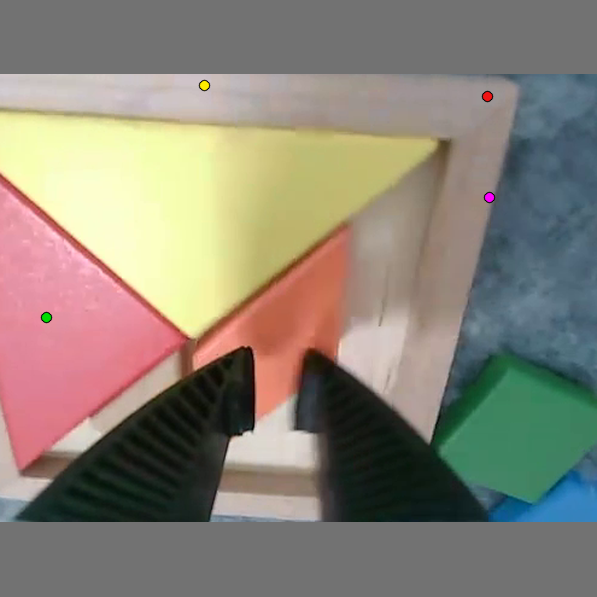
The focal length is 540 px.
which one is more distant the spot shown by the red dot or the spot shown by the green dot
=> spot shown by the green dot
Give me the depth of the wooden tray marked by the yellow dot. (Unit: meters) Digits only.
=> 0.100
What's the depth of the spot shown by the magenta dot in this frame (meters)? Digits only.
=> 0.111
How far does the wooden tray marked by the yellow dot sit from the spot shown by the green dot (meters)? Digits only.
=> 0.065
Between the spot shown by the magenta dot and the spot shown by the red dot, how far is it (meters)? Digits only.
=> 0.020
